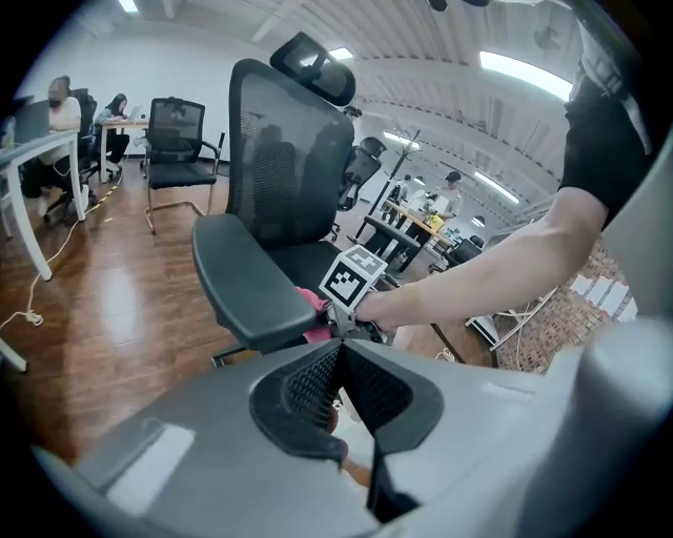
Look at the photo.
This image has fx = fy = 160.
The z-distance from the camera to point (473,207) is 367.3 cm.
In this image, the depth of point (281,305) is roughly 13.8 cm.
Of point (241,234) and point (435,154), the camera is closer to point (241,234).
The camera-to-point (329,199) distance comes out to 57.9 cm.
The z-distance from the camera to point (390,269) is 204.5 cm.
